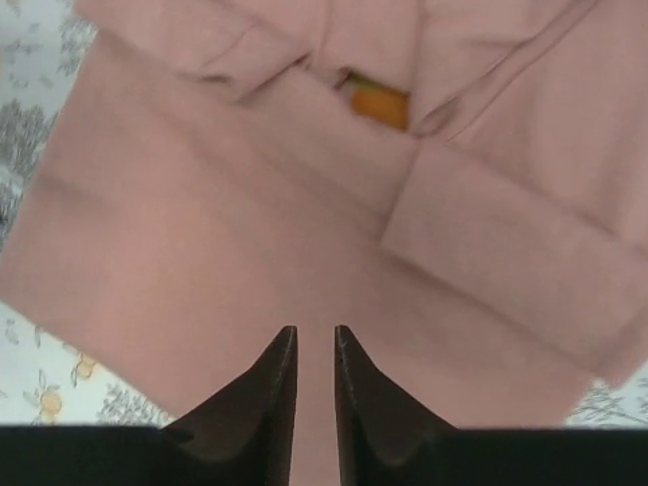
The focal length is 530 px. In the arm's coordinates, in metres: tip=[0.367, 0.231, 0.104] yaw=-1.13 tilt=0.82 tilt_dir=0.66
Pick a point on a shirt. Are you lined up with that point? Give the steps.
Shirt: pixel (293, 224)
Where the gripper would land if lowered straight down: (360, 299)
Error right in the image ~ -0.030 m
Error up in the image ~ 0.033 m
Image right, in the arm's axes = (cos(yaw), sin(yaw)) = (cos(-1.13), sin(-1.13)) = (0.427, -0.904)
Image up, in the arm's axes = (-sin(yaw), cos(yaw)) = (0.904, 0.427)
Move = error right * image right + error up * image up = -0.030 * (0.427, -0.904) + 0.033 * (0.904, 0.427) = (0.017, 0.041) m
Target = tip + move = (0.367, 0.231) + (0.017, 0.041) = (0.384, 0.272) m
Length of the move = sqrt(0.017**2 + 0.041**2) = 0.044 m
Lined up (within 0.02 m)? 0.044 >= 0.02, so no
